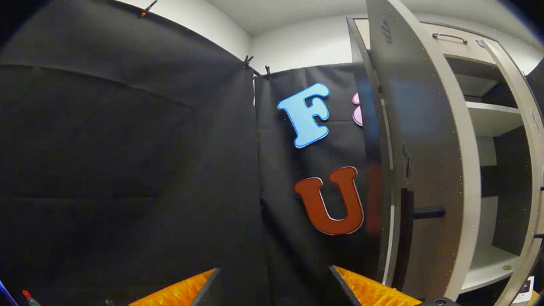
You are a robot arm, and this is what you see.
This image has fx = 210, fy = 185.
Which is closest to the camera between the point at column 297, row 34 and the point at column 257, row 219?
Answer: point at column 257, row 219
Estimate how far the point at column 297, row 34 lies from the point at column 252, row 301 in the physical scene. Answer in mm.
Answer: 2532
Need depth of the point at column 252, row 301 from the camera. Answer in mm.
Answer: 837
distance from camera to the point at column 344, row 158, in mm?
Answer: 973
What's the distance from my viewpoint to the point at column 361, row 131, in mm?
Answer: 972
